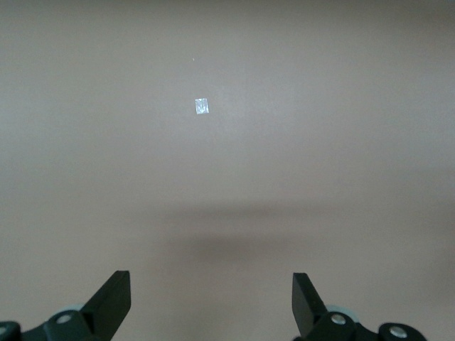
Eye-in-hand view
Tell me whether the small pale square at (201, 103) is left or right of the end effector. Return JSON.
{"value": "left"}
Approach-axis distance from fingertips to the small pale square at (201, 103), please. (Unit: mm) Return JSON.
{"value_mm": 408}
